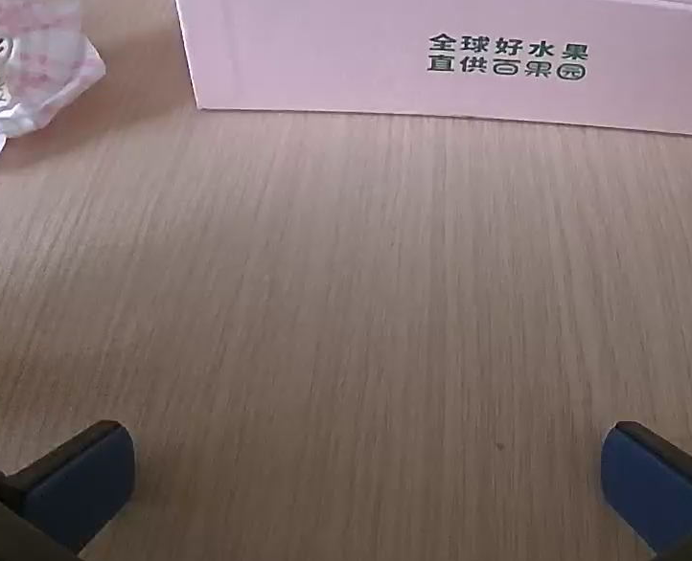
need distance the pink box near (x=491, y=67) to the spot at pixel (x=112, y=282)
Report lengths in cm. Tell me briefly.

Looks like 12.8cm.

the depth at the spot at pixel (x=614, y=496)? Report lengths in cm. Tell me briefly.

The depth is 12.9cm.

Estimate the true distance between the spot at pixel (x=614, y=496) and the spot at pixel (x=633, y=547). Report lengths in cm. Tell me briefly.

About 2.2cm.

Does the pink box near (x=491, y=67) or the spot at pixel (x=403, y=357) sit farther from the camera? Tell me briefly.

Looks like the pink box near (x=491, y=67).

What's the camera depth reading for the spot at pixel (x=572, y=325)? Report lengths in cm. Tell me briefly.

Maybe 17.7cm.

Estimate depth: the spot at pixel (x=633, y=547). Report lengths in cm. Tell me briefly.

Depth: 14.0cm.

